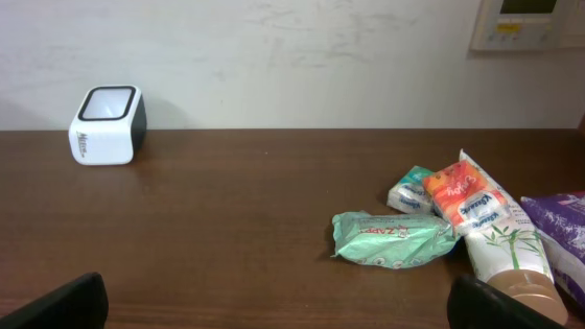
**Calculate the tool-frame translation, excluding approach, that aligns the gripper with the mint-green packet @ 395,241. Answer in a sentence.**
The gripper should go 113 mm right and 122 mm down.

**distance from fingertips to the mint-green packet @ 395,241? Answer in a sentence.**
It measures 250 mm.

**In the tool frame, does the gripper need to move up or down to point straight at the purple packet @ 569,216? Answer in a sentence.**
In the gripper's own frame, the vertical direction toward the purple packet @ 569,216 is down.

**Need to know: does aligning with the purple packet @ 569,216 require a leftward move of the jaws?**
Nope.

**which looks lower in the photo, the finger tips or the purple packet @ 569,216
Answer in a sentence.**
The finger tips are lower in the photo.

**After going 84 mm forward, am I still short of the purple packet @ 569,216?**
Yep.

